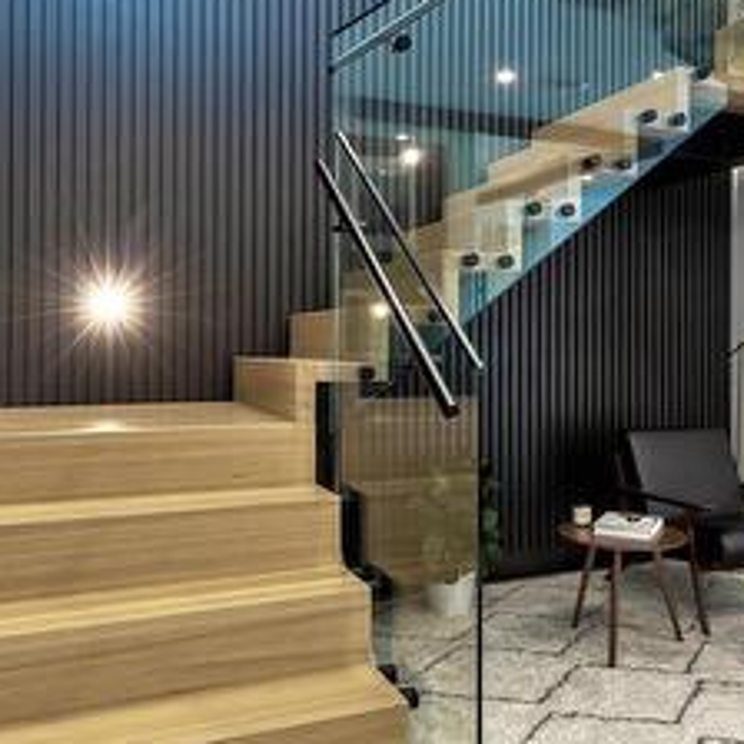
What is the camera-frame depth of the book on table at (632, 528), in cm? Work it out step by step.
Opposite edges: (593, 523), (663, 529)
Real span across the view ≈ 33.6 cm
Span in pixels = √((663 - 593)² + (529 - 523)²) = 70 px
Focal length ≈ 770 px
Distance = focal length · real span / span in pixels = 770 · 33.6 / 70 = 369.6 cm
